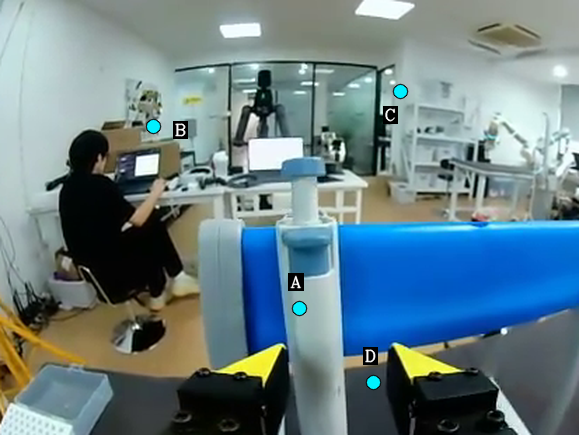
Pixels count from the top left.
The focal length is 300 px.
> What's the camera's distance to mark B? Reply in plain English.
The distance between the lens and mark B is 4.32 metres.
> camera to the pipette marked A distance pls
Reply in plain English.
The scene depth at the pipette marked A is 0.11 metres.
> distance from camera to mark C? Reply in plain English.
The scene depth at mark C is 4.25 metres.
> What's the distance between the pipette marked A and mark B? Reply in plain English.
Measured point to point, the pipette marked A and mark B are 4.99 metres apart.
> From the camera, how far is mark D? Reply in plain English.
The estimated depth of mark D from the camera is 0.34 metres.
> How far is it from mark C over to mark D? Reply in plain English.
Straight-line distance, mark C to mark D: 4.79 metres.
